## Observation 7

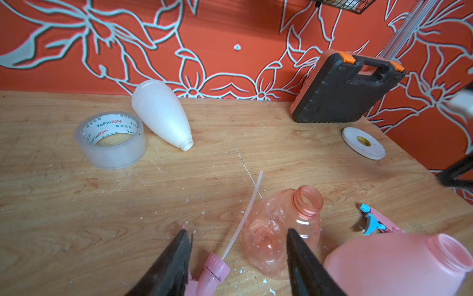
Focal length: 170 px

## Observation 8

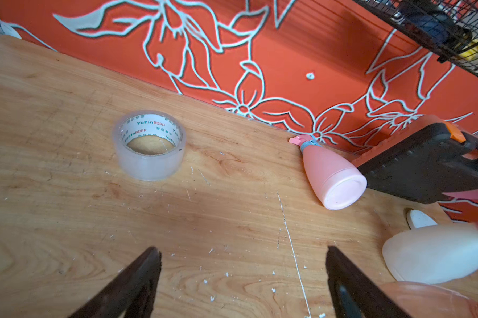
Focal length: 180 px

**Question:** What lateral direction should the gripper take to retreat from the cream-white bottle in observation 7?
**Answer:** Right.

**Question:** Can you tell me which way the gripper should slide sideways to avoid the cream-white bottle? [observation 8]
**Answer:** Left.

